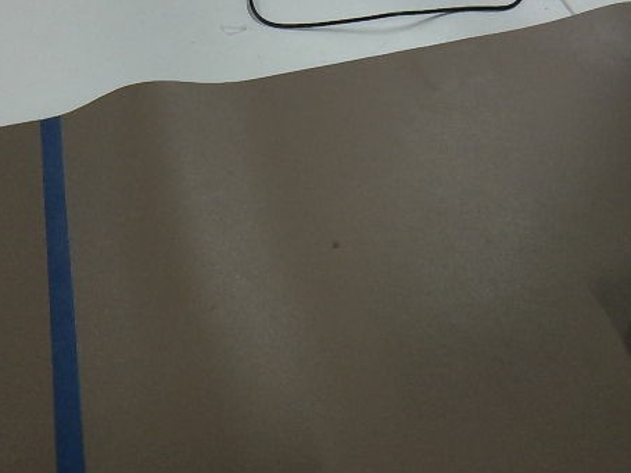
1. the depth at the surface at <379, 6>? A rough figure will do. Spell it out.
twenty-two inches
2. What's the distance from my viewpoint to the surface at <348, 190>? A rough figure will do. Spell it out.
twelve inches
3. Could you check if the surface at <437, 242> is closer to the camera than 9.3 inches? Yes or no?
no
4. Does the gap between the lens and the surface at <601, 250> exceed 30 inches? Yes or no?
no
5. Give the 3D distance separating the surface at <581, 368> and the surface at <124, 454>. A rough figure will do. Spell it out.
seven inches
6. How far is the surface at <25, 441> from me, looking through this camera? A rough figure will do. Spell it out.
ten inches
